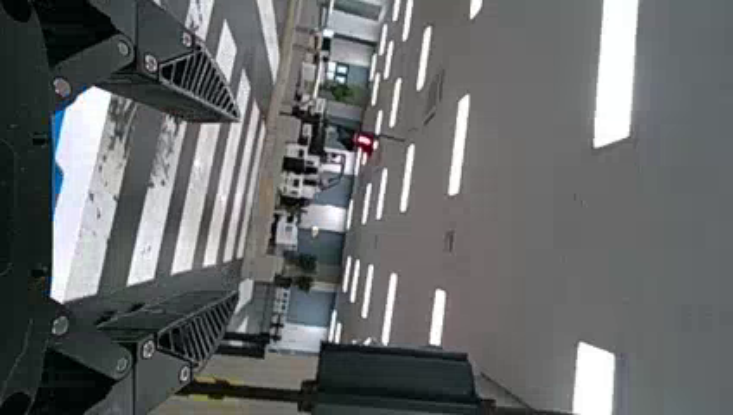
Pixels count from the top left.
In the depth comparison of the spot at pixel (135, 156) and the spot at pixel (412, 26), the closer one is the spot at pixel (135, 156).
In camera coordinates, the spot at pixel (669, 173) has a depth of 1.8 m.
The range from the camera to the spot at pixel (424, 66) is 6.5 m.
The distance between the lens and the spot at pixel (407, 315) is 5.3 m.
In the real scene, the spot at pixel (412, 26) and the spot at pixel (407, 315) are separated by 6.0 m, point to point.
